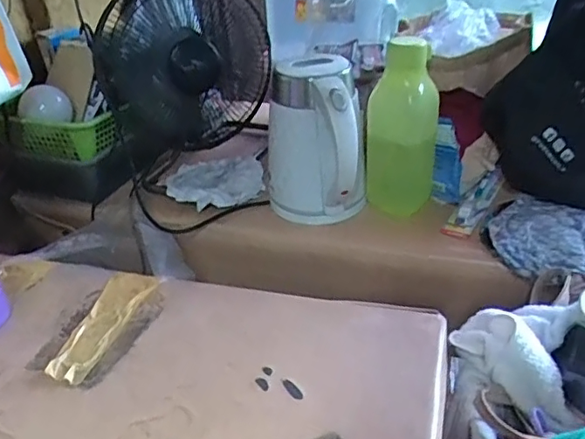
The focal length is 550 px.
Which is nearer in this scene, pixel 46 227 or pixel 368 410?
pixel 368 410

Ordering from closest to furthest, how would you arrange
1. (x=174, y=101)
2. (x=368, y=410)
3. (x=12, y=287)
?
(x=368, y=410) < (x=12, y=287) < (x=174, y=101)

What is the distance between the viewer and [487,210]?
81.5cm

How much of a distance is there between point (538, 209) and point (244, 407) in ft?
1.703

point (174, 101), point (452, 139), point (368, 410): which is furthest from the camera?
point (174, 101)

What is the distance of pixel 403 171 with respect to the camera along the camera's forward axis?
83.4 centimetres

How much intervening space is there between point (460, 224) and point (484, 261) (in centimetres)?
8.7

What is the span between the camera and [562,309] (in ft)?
1.988

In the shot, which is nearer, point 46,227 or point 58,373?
point 58,373

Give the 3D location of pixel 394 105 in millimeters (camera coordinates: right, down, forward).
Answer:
(134, -150, 724)

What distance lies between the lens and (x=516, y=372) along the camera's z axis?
55.0cm

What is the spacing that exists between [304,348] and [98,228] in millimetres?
425

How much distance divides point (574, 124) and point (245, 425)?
1.925 feet

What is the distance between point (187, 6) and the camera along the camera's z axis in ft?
3.554

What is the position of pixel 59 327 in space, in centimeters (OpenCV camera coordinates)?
(-26.6, 12.3, 62.9)

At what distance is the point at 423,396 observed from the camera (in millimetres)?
546

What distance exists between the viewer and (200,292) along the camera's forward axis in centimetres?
67.7

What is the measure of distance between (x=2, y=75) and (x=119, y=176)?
22.5 cm

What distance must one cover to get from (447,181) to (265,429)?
1.618ft

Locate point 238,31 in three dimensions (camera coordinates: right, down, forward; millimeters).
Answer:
(-91, -319, 932)

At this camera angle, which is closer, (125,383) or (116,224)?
(125,383)

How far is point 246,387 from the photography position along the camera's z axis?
1.762ft

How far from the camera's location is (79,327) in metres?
0.625
